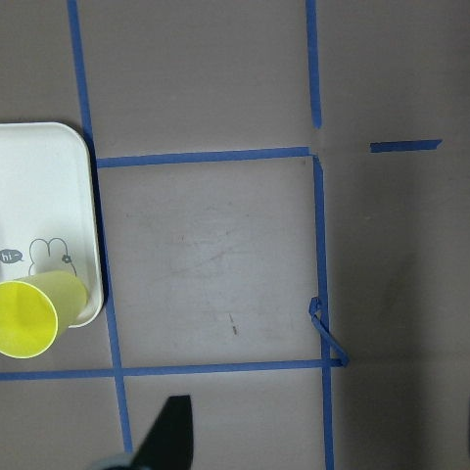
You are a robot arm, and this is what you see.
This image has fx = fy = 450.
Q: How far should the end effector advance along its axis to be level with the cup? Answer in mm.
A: 317 mm
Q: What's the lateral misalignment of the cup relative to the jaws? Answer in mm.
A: left by 299 mm
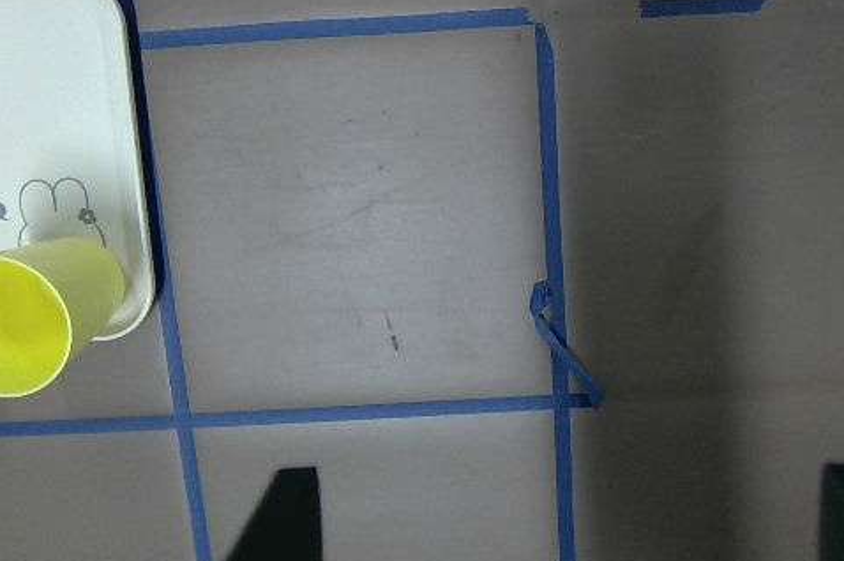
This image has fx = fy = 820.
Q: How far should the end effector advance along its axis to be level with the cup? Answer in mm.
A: 315 mm
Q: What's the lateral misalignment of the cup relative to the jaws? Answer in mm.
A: left by 298 mm
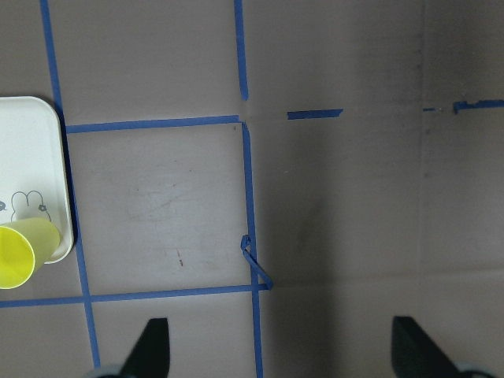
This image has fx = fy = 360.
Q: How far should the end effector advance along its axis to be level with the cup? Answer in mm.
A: 261 mm
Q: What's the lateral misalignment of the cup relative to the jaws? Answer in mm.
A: left by 273 mm
